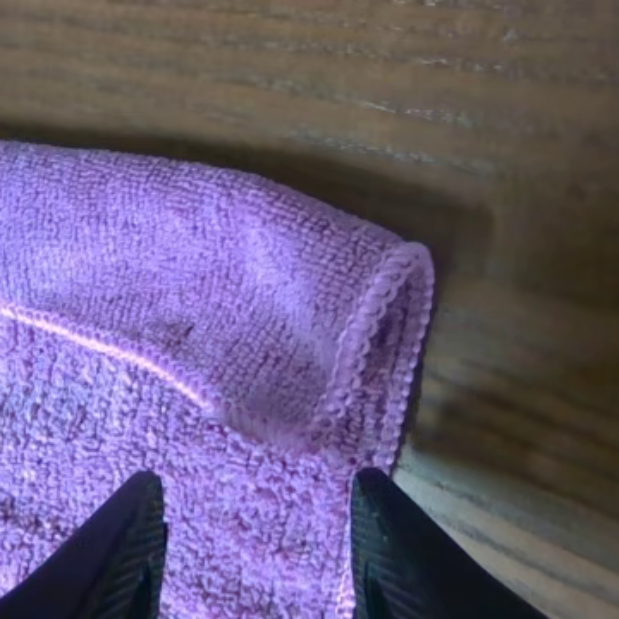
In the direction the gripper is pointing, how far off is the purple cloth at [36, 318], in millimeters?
53 millimeters.
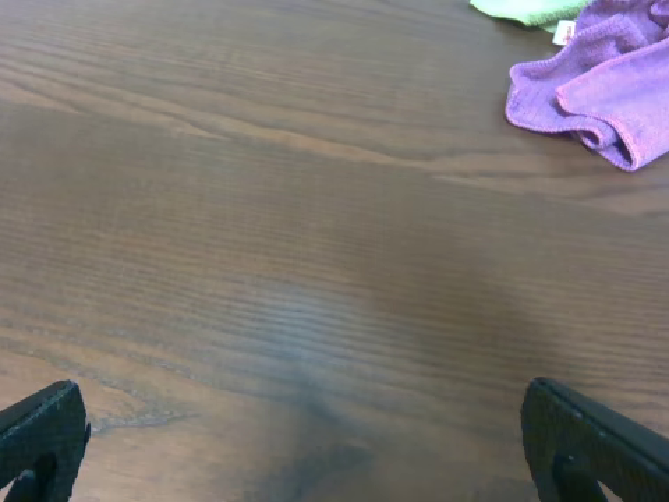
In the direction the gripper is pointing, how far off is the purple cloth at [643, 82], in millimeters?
308 millimeters.
